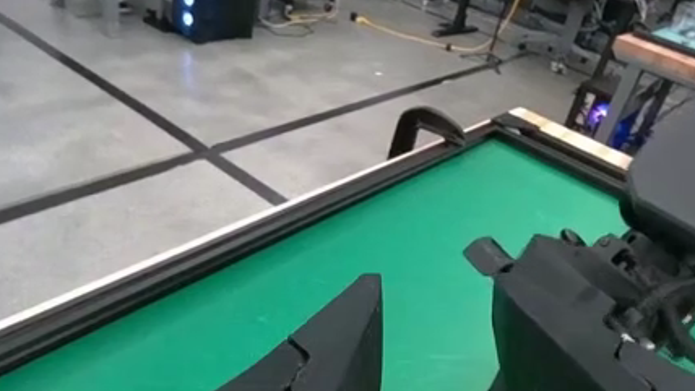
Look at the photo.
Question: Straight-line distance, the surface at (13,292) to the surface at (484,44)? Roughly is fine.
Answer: 4.0 m.

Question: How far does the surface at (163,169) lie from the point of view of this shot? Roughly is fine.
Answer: 2.0 m.

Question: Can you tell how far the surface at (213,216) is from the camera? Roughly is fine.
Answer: 1.9 m.

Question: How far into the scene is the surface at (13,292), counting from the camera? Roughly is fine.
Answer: 1.4 m.

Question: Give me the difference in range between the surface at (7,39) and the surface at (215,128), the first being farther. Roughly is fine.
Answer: 0.4 m.

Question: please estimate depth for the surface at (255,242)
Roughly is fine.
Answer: 0.5 m.

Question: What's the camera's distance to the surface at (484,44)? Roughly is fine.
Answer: 4.4 m.

